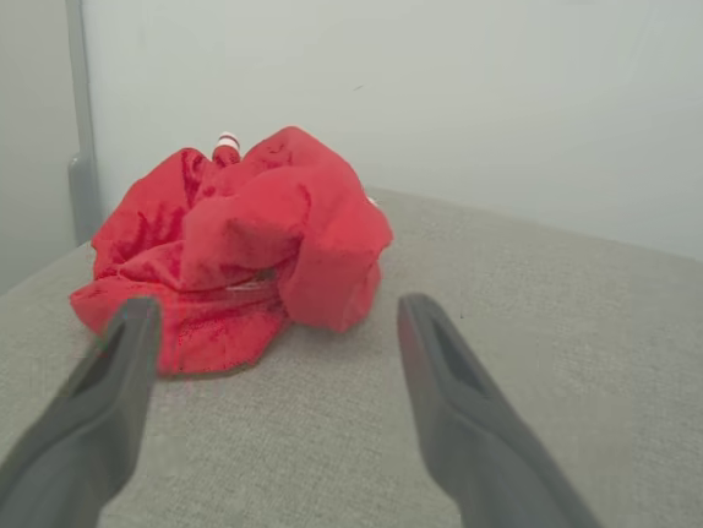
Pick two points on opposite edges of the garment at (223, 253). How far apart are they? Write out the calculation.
True size ≈ 15.9 cm
Endpoints: (72, 307), (374, 201)
Size in pixels = √((374 − 72)² + (307 − 201)²) = 320 px
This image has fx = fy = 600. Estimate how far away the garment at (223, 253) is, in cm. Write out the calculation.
Distance from the camera = focal length × true size ÷ size in pixels = 600 × 15.9 ÷ 320 = 29.8 cm
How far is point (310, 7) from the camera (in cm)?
67.3
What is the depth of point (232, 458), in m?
0.26
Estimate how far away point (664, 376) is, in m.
0.31
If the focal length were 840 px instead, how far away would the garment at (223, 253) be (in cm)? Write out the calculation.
Distance from the camera = focal length × true size ÷ size in pixels = 840 × 15.9 ÷ 320 = 41.7 cm
